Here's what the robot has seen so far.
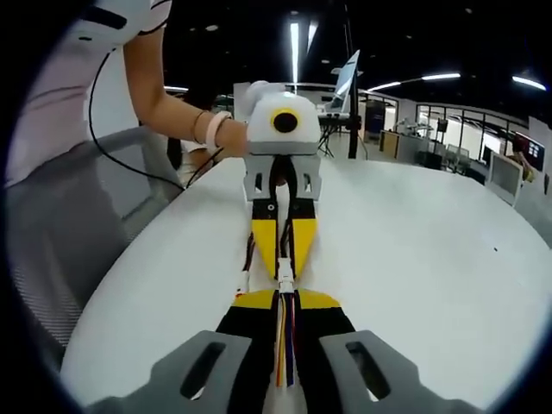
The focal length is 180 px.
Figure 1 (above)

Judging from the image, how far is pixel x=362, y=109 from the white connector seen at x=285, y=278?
They're about 237.5 in apart.
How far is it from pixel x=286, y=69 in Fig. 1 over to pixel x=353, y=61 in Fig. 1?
Approximately 200.7 in.
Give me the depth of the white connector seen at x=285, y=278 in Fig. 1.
Approximately 5.1 in.
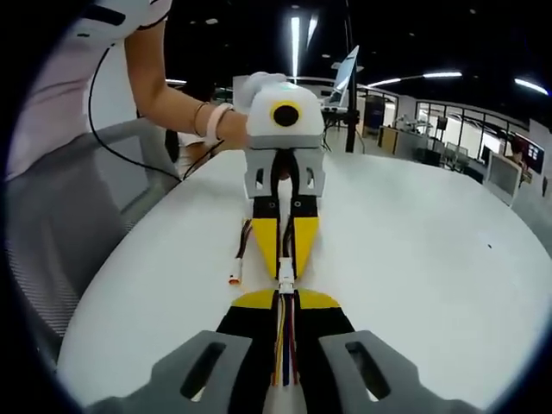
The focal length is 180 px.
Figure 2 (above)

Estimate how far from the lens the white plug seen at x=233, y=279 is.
5.7 in.
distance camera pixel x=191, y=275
It's roughly 6.0 in from the lens.
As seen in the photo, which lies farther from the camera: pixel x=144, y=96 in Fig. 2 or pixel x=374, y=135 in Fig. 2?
Pixel x=374, y=135 in Fig. 2 is more distant.
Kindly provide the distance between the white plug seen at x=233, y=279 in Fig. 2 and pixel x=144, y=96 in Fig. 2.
Close to 13.9 in.
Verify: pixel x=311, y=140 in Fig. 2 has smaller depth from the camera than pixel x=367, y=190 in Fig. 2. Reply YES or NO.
YES.
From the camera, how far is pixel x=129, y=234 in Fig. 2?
Its depth is about 7.7 in.
